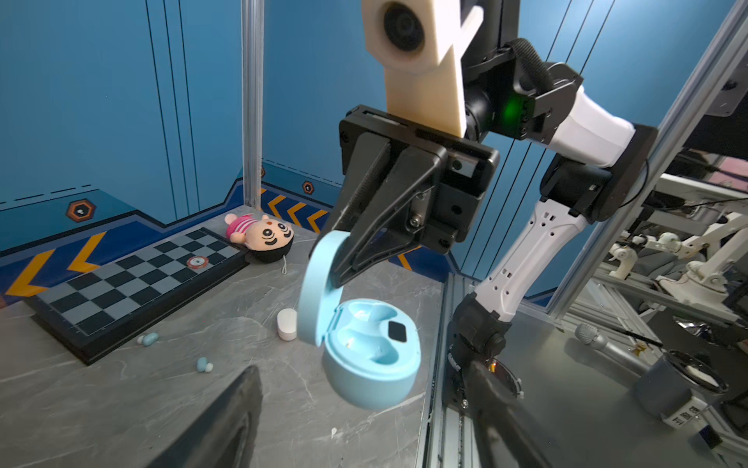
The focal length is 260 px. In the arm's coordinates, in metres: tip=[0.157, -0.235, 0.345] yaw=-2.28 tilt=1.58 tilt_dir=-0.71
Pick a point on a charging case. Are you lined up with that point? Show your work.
Charging case: pixel (367, 332)
Going straight down, the gripper lands at: (362, 380)
Offset right in the image ≈ 0.002 m
Offset up in the image ≈ 0.023 m
Image right, in the arm's axes = (cos(yaw), sin(yaw)) = (cos(-2.28), sin(-2.28)) = (-0.651, -0.759)
Image up, in the arm's axes = (-sin(yaw), cos(yaw)) = (0.759, -0.651)
Move = offset right × image right + offset up × image up = 0.002 × (-0.651, -0.759) + 0.023 × (0.759, -0.651) = (0.016, -0.016) m
Target = tip + move = (0.157, -0.235) + (0.016, -0.016) = (0.173, -0.251) m
Length of the move = √(0.016² + (-0.016)²) = 0.023 m
Lined up (within 0.02 m)? 0.023 ≥ 0.02, so no
